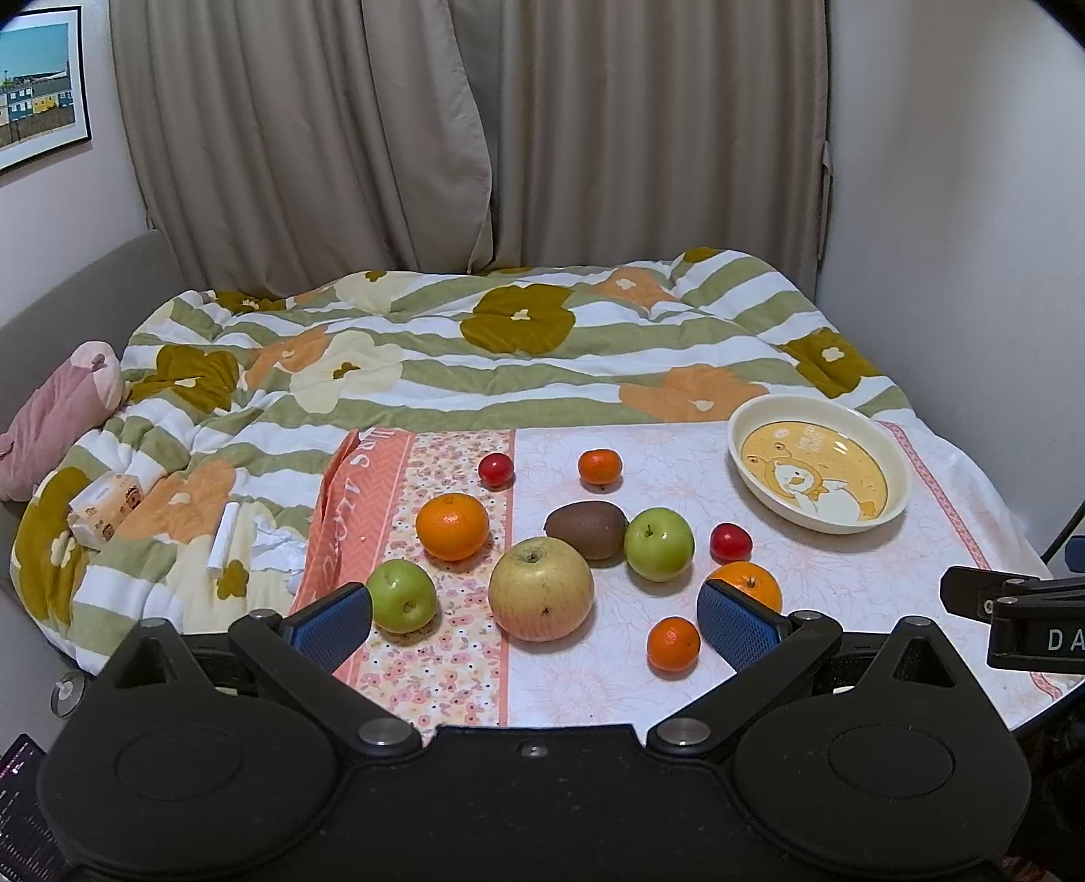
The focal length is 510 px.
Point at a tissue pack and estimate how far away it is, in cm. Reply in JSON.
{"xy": [105, 509], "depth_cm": 61.9}
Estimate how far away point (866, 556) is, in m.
0.370
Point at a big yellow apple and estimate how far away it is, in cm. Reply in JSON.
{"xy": [540, 587], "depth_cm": 31.4}
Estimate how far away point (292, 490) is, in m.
0.761
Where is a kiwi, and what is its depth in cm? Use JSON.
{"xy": [586, 530], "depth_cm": 38.1}
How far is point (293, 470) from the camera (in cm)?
80.1
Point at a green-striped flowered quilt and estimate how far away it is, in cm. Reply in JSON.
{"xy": [474, 353], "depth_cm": 102.5}
